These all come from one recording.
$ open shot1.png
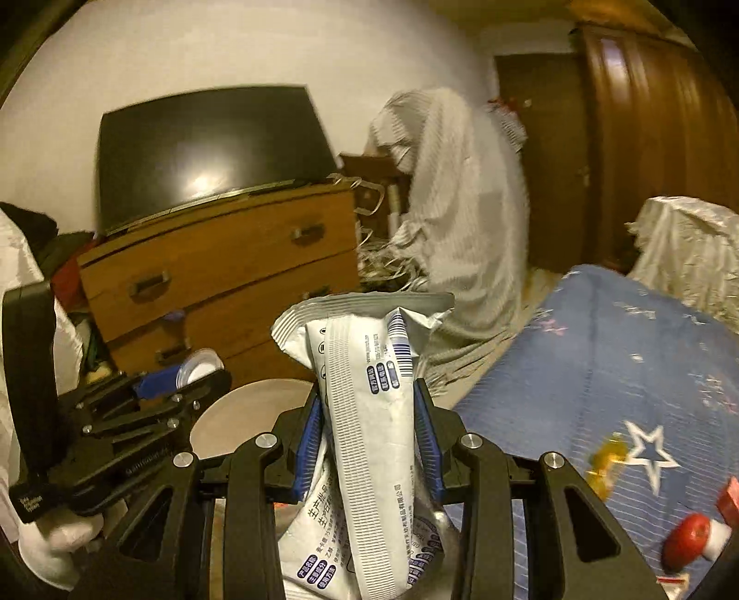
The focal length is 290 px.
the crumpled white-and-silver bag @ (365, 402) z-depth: 9.5 centimeters.
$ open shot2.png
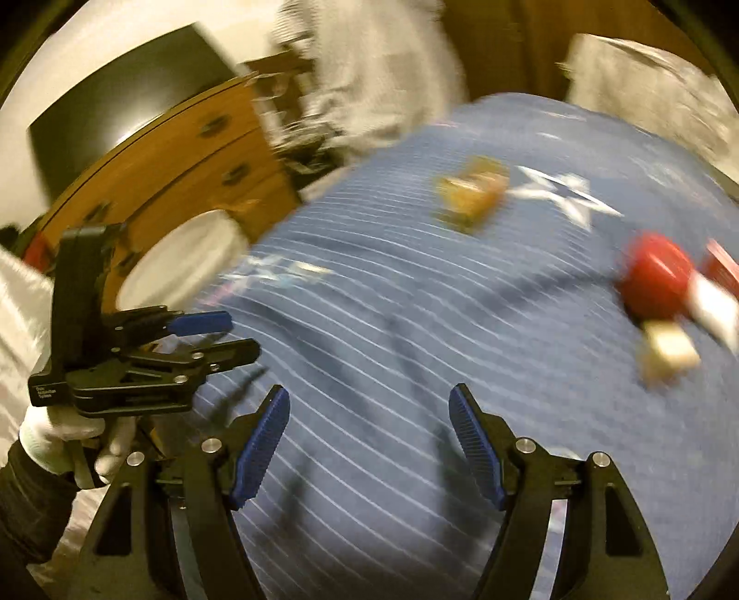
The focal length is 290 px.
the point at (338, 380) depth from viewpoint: 19.0 centimeters.
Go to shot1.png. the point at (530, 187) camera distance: 192.9 centimeters.
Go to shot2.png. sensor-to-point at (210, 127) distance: 59.4 centimeters.
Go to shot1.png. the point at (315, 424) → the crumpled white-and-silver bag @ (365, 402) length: 1.9 centimeters.
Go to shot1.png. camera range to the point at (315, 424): 9.2 centimeters.
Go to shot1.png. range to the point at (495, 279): 128.8 centimeters.
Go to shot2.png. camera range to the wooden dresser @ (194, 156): 60.1 centimeters.
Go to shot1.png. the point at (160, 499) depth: 4.9 centimeters.
